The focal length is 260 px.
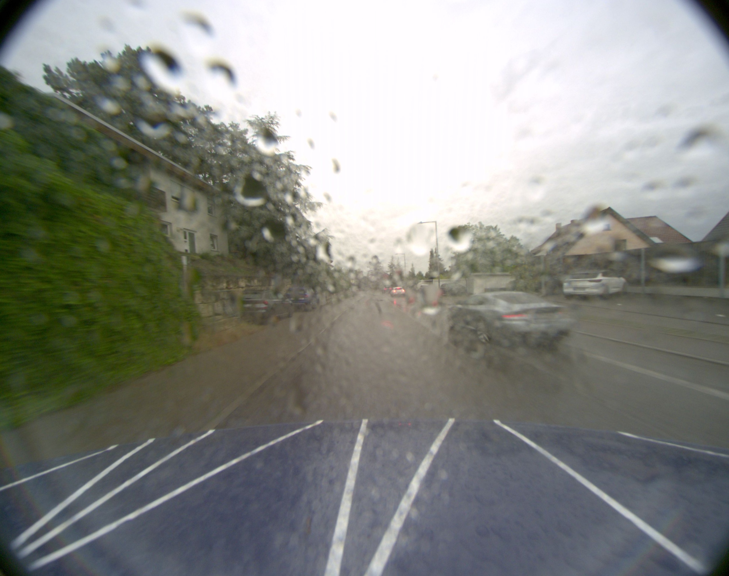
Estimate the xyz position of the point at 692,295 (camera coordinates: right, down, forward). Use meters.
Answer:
(16.24, 0.22, 12.75)

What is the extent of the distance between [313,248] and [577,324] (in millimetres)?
19388

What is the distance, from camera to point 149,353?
5.16 m

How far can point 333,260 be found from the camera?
230 feet

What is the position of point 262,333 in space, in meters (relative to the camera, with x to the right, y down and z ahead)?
(-3.75, 1.56, 9.32)

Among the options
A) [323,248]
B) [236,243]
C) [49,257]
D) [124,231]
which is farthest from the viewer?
[236,243]

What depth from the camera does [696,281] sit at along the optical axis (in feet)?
41.1

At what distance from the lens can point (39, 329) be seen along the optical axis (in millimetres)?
3467

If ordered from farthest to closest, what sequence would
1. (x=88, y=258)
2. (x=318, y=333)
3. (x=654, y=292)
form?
(x=654, y=292) > (x=318, y=333) > (x=88, y=258)

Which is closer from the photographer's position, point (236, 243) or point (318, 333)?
point (318, 333)

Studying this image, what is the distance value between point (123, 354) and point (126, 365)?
198mm

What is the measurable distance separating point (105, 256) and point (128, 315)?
1213 millimetres

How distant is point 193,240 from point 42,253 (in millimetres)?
16586

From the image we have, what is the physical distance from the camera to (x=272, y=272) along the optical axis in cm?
2090

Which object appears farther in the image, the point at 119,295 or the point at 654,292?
the point at 654,292

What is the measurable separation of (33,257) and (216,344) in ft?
12.7

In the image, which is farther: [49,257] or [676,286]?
[676,286]

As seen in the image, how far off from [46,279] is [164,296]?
2.33 m

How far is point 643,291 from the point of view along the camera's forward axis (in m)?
15.1

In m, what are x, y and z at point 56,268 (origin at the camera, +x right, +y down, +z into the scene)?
(-4.73, -0.35, 3.92)

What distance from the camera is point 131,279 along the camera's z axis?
518cm

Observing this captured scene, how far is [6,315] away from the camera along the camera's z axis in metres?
3.20

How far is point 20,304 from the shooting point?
3336mm
